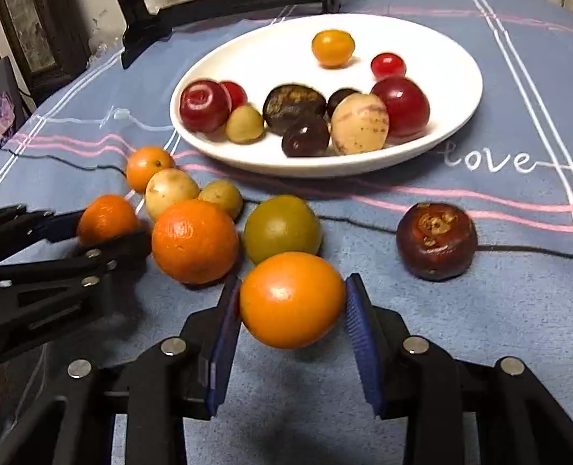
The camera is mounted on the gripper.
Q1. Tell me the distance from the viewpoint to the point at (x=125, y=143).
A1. 27.2 centimetres

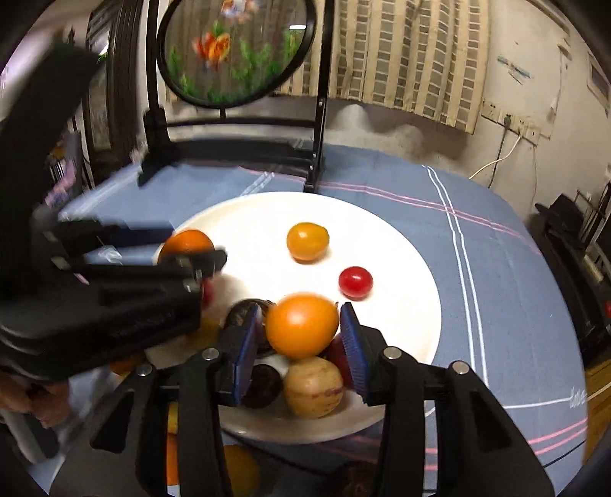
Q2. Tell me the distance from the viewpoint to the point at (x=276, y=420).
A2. 11.5 centimetres

